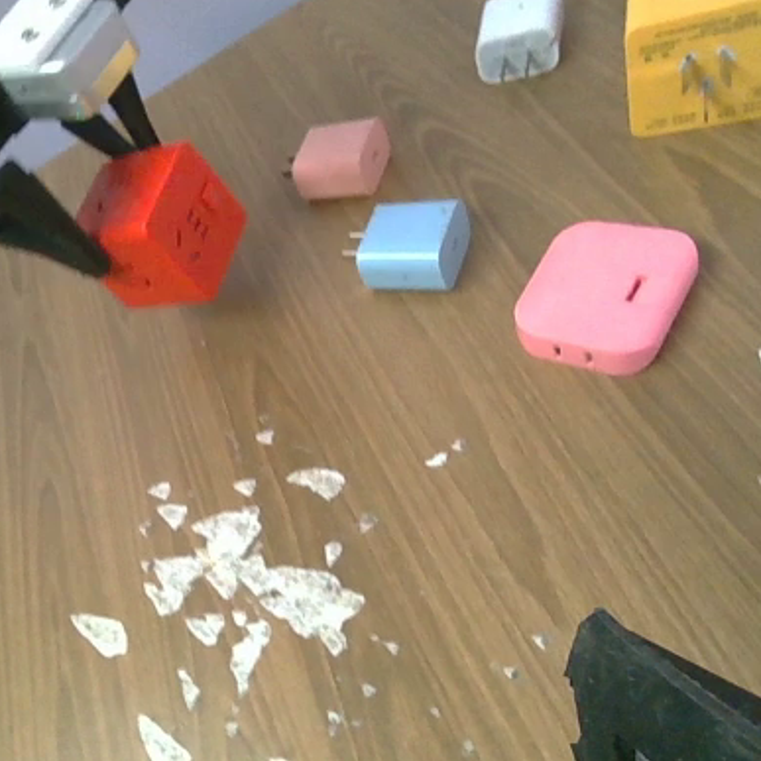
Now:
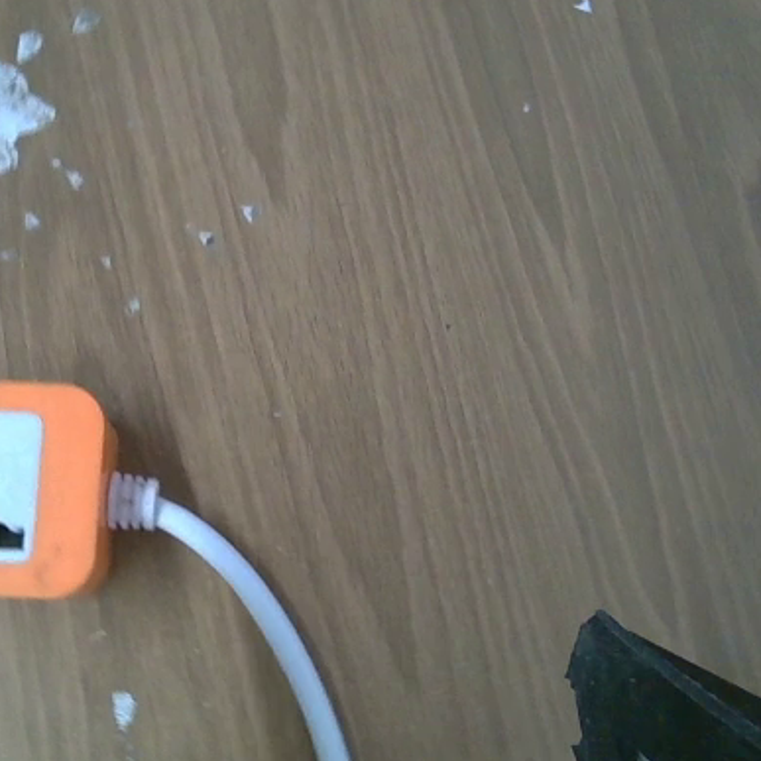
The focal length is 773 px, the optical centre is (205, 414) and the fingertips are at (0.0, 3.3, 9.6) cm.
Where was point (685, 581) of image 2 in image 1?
out of view
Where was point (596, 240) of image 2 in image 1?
out of view
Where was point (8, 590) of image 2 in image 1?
out of view
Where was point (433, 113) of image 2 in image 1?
[673, 510]
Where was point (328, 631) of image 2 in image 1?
out of view
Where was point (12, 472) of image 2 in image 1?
out of view
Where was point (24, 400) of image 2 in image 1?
out of view
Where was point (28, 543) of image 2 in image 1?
out of view
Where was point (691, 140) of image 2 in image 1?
out of view
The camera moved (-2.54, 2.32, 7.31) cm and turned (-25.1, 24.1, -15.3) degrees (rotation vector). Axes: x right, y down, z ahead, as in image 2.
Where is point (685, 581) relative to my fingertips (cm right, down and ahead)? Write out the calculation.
In image 1: out of view, so can't triangulate
Depth ~ 20.2 cm
Right of the camera ~ 12.7 cm
Down from the camera ~ 4.4 cm
Offset = (right, down, depth) - fingertips = (12.7, 4.4, 20.2) - (0.0, 3.3, 9.6) = (12.7, 1.1, 10.6) cm
Would closing now pinch that exact spot? no
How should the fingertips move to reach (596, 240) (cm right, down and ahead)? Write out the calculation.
In image 1: out of view, so can't triangulate
Depth ~ 22.4 cm
Right of the camera ~ 11.5 cm
Down from the camera ~ -5.1 cm
Offset = (right, down, depth) - fingertips = (11.5, -5.1, 22.4) - (0.0, 3.3, 9.6) = (11.5, -8.4, 12.8) cm
Would closing now pinch that exact spot? no
